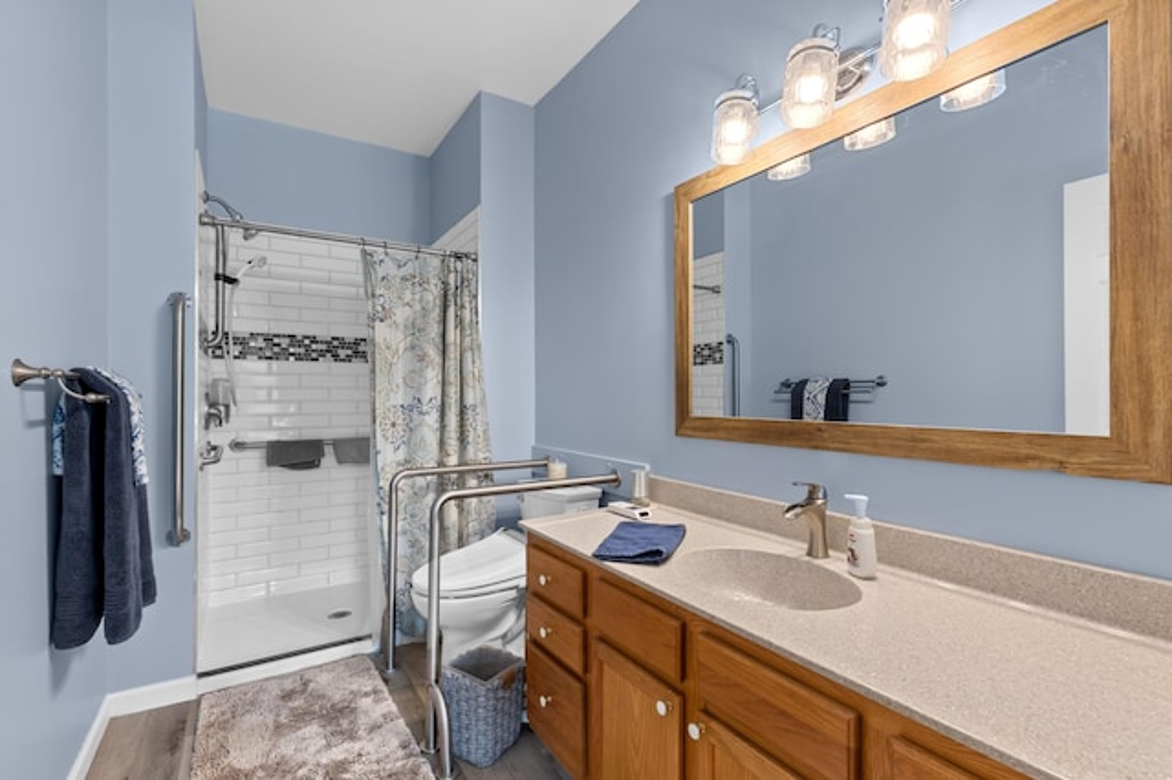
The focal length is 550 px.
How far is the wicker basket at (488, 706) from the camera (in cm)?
174.5
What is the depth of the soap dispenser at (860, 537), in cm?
118.0
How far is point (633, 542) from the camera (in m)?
1.42
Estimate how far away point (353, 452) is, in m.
3.35
